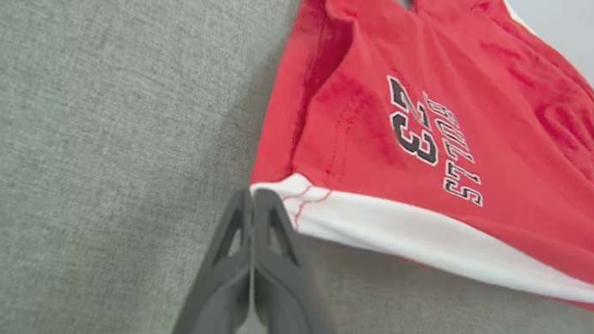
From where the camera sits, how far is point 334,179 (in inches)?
5.84

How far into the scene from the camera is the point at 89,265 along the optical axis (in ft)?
0.364

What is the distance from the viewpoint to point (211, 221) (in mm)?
134

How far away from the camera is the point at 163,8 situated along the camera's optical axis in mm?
140

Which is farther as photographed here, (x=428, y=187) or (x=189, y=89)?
(x=428, y=187)

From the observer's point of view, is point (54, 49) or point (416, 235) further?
point (416, 235)

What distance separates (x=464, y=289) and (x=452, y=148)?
0.072 metres

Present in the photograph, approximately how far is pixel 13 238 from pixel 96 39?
0.208 ft

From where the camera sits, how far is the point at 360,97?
0.561 feet

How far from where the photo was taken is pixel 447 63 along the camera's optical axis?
25.3cm

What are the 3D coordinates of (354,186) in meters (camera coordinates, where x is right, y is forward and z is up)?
(0.019, 0.151, -0.007)

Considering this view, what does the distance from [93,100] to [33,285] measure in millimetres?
54

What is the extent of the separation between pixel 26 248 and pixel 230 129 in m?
0.074

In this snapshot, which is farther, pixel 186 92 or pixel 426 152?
pixel 426 152

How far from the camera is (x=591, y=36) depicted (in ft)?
2.560

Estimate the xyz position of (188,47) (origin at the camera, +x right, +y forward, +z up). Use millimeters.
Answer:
(-38, 143, 42)

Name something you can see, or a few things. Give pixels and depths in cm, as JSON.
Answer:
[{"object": "garment", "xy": [427, 121], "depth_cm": 20.4}]

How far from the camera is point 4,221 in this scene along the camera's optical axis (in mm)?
99
